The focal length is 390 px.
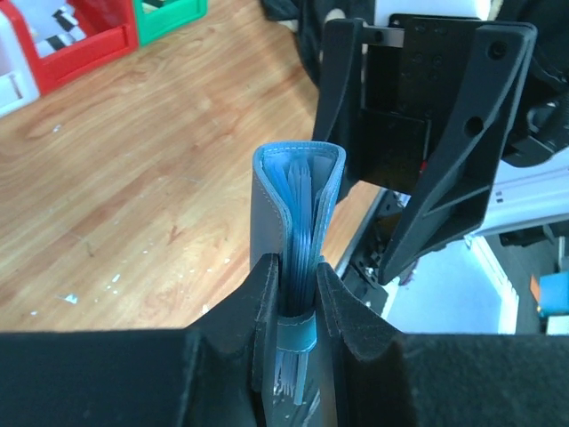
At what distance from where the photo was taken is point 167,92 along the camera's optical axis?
1.502ft

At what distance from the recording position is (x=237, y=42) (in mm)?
555

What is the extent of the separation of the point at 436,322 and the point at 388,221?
24.2cm

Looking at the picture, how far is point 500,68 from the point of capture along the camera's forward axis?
15.9 cm

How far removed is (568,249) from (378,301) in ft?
15.68

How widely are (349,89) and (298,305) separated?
0.410ft

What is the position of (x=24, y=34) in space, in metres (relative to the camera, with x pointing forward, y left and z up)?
(0.303, 0.200, 0.138)

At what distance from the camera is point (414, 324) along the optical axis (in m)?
0.68

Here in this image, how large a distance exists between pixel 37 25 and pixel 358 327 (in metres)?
0.42

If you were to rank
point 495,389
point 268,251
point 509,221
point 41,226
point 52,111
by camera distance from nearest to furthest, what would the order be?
1. point 495,389
2. point 268,251
3. point 41,226
4. point 52,111
5. point 509,221

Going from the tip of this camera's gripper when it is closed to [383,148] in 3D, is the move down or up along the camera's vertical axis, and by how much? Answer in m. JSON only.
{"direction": "up", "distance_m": 0.060}

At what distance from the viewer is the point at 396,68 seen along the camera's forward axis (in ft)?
0.70

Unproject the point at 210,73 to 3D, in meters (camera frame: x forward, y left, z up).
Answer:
(0.507, 0.097, 0.183)

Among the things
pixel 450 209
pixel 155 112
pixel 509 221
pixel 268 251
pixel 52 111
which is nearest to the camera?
pixel 268 251

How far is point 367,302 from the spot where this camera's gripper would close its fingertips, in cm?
48.4

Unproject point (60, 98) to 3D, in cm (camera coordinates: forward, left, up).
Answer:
(37.7, 21.5, 11.1)

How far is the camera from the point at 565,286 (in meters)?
3.65

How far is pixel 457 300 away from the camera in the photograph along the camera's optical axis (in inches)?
31.70

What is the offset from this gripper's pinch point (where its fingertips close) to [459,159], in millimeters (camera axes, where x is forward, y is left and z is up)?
(21, -73, 44)

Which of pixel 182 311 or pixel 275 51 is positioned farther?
pixel 275 51

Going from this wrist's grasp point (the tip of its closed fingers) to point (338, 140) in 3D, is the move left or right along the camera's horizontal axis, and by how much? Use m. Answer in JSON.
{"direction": "right", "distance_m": 0.024}

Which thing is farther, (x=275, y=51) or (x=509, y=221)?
(x=275, y=51)

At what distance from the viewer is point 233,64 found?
1.767 feet

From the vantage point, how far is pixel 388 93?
8.71 inches

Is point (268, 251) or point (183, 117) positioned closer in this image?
point (268, 251)

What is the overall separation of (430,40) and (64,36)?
35.4 centimetres

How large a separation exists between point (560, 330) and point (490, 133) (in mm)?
4147
